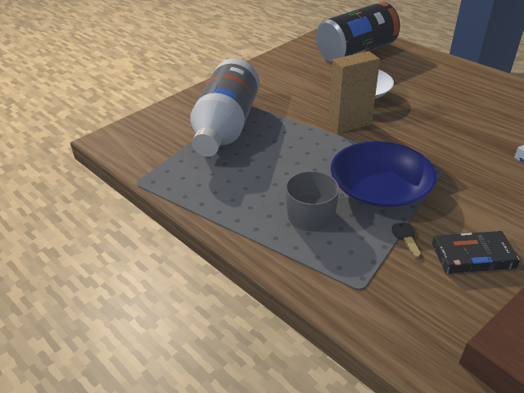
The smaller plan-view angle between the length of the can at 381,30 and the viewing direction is 55°.
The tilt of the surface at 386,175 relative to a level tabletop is 0°.
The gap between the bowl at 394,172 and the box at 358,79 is 60mm.
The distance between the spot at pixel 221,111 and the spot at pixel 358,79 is 166mm.
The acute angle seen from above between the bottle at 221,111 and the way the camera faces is 12°.
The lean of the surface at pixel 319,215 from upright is 3°.
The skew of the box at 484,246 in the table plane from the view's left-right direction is 4°.
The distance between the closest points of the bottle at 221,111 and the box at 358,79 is 96mm.
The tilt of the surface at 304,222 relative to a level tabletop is 85°.
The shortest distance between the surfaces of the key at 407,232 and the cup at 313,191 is 57mm.
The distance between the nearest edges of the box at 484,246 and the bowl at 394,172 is 40mm.
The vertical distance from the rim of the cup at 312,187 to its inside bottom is 29mm.
